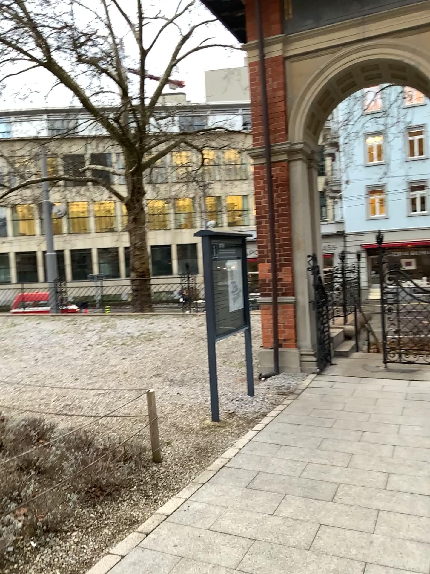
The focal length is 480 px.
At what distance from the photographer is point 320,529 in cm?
273

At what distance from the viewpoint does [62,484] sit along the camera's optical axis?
10.1 feet

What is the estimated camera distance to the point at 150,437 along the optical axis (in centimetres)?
376

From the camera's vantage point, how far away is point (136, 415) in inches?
188

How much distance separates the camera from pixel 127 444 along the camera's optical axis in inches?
140

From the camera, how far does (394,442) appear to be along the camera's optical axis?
4074 millimetres

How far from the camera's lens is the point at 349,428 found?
4.47 meters

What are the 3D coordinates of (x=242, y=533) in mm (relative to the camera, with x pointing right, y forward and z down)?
(158, 2709, 1436)

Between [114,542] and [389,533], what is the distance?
1548 millimetres

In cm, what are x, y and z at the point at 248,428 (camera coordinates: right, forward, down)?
(33, 462, 143)

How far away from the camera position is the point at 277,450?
13.0ft

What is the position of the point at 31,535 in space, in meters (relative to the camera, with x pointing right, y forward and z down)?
(-1.06, 2.76, 1.48)

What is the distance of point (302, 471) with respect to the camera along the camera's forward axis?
11.6ft

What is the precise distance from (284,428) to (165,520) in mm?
1910
